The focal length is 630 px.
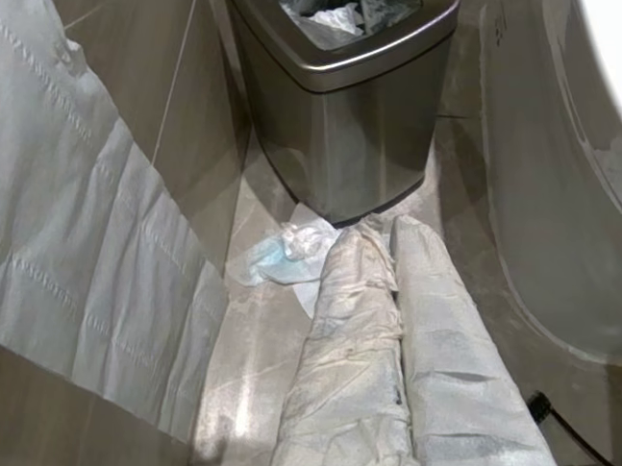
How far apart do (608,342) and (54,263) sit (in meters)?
0.562

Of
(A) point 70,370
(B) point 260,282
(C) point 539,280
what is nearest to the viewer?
(A) point 70,370

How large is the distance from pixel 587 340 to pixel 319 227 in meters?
0.360

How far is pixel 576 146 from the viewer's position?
17.40 inches

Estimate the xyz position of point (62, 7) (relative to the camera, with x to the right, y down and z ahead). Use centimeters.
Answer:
(-15.6, -14.2, 40.6)

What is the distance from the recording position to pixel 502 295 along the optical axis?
30.56 inches

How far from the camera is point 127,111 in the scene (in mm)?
508

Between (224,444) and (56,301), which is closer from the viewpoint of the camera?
(56,301)

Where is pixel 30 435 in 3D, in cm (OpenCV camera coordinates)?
(-17.5, 12.7, 38.4)

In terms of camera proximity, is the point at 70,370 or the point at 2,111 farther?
the point at 70,370

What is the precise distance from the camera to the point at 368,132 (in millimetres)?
679

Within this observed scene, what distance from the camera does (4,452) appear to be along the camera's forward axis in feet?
1.178

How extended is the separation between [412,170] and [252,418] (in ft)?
1.190

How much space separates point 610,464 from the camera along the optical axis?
0.661 m

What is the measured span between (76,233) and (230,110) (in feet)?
1.888

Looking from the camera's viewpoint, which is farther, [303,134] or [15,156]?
[303,134]

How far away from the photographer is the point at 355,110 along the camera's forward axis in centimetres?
63.5

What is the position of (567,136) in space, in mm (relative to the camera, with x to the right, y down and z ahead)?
(188, -70, 456)

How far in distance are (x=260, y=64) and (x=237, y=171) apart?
0.236 meters

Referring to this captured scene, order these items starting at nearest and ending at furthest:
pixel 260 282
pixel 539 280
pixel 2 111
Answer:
pixel 2 111
pixel 539 280
pixel 260 282

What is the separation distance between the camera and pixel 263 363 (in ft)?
2.539

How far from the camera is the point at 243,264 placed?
845mm

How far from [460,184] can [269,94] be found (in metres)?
0.313
